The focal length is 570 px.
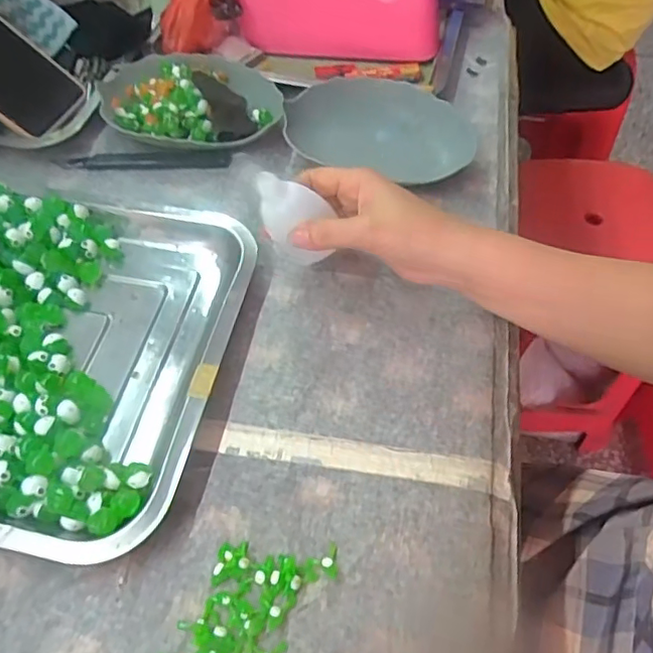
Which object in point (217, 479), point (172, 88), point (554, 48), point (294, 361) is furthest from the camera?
point (554, 48)

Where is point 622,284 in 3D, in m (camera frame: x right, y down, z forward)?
(0.193, -0.027, 0.374)

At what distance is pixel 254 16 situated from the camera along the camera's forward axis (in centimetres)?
57.6

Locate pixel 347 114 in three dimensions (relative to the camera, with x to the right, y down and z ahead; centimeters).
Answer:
(1.9, -19.3, 52.3)

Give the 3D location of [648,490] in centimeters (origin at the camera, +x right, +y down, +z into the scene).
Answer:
(24.1, 12.3, 43.0)

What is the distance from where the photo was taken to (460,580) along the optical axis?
12.56 inches

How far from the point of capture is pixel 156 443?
0.365 metres

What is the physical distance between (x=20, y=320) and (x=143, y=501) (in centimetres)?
16.6

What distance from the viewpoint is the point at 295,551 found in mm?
329

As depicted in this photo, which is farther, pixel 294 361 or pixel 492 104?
pixel 492 104

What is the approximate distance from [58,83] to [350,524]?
0.459m

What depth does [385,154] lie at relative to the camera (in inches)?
20.59

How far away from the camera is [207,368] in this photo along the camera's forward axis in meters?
0.373

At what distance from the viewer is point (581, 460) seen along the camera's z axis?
1.115 meters

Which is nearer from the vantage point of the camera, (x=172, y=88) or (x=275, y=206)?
(x=275, y=206)

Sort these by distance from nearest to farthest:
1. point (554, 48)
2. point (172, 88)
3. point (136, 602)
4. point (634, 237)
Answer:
point (136, 602), point (172, 88), point (634, 237), point (554, 48)

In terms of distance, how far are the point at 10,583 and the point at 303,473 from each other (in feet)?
0.571

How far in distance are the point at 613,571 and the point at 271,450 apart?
25.2cm

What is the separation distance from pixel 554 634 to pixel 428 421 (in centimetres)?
16.5

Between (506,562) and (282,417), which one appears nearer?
(506,562)

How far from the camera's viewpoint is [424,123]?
1.683ft

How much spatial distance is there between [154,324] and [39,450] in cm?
11.7

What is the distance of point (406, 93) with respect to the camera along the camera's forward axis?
51.8cm
